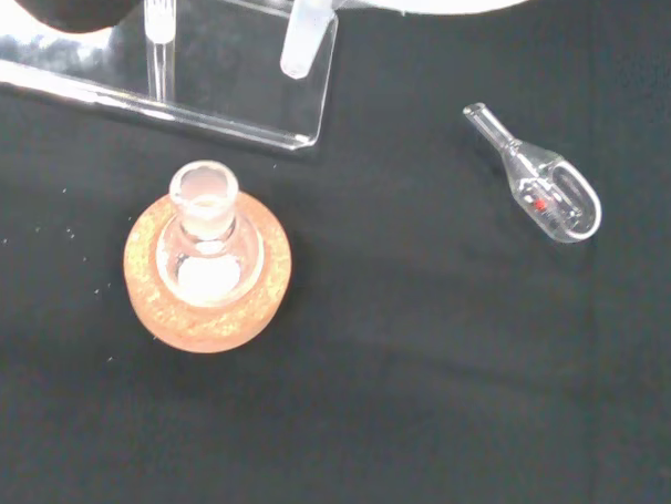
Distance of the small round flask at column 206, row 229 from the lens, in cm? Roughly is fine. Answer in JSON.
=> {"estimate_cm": 29}
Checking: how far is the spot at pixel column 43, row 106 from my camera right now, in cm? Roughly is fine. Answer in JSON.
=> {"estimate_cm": 37}
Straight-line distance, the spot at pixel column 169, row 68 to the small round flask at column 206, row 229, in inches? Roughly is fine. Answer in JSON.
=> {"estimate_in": 6}
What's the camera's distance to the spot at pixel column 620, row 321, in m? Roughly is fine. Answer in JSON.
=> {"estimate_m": 0.40}
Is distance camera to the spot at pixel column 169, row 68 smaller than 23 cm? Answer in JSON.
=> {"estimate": false}
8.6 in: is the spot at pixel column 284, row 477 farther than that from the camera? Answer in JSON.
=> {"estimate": true}
